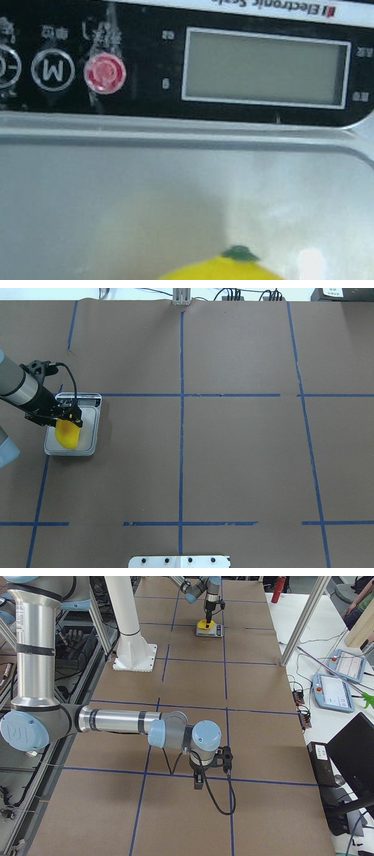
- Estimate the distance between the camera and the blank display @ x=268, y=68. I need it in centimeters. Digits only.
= 18
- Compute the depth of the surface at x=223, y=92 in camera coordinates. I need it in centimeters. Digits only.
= 18
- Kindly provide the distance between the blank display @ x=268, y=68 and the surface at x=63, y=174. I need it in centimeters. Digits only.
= 7
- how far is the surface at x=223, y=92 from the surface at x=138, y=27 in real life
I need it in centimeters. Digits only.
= 3
